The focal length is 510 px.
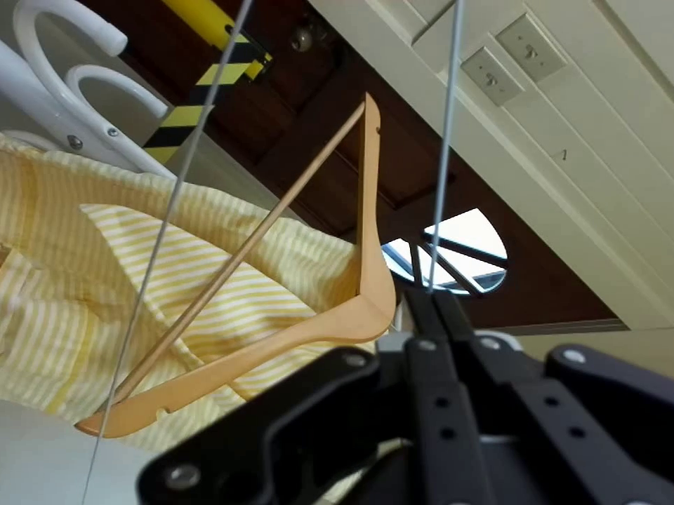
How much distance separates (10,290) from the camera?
1.194ft

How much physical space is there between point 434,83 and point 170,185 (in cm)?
77.2

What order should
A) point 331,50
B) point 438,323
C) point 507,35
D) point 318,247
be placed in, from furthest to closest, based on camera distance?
point 331,50
point 507,35
point 318,247
point 438,323

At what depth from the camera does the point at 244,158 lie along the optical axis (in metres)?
1.997

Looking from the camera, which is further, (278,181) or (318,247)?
(278,181)

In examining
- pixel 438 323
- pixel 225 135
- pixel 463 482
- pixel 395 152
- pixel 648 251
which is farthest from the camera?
pixel 225 135

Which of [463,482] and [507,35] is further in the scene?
[507,35]

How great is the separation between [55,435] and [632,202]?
1.599 metres

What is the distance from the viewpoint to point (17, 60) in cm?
47.2

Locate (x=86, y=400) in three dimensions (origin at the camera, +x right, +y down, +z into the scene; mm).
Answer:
(-210, 125, 432)

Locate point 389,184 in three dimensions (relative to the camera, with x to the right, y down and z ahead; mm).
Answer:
(157, -206, 1545)

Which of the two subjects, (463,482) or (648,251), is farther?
(648,251)

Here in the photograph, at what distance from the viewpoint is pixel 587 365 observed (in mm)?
116

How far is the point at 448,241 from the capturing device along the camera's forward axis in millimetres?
1558

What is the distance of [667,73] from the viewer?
826 mm

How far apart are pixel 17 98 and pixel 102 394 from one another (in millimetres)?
281

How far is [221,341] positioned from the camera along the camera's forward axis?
0.414 metres

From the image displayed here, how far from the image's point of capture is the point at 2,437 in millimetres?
1420

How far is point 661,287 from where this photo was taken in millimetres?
1187

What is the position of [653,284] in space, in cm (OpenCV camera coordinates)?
(73.4, 7.4, 119.4)

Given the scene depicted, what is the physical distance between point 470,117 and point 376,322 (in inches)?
30.50

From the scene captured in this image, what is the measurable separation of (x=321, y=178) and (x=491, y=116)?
0.763 m

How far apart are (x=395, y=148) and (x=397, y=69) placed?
0.992ft
